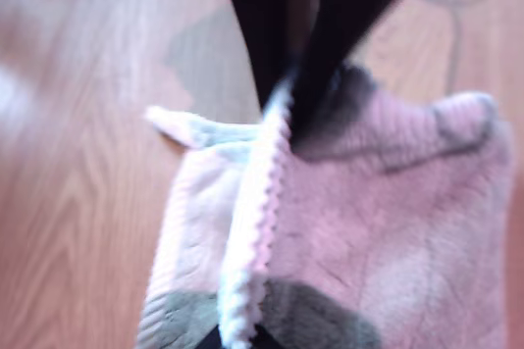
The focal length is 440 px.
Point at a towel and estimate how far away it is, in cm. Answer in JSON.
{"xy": [393, 212], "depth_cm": 19.3}
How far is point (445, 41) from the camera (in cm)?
24.2
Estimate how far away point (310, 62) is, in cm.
14.1
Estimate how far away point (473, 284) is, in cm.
18.1
